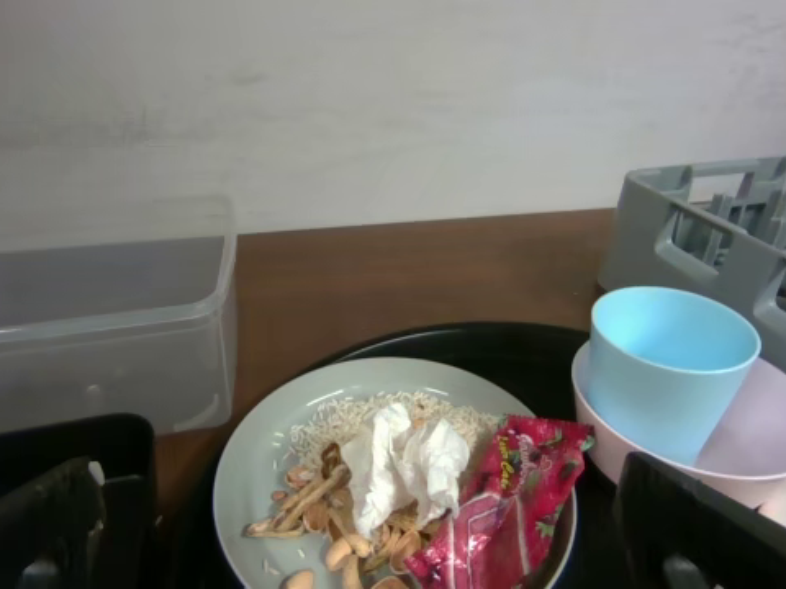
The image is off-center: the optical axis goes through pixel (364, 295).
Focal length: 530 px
With x right, y down, z forward as the camera axes, give the position of the light blue cup relative to the gripper's fingertips in meters.
Answer:
0.181, -0.006, 0.207
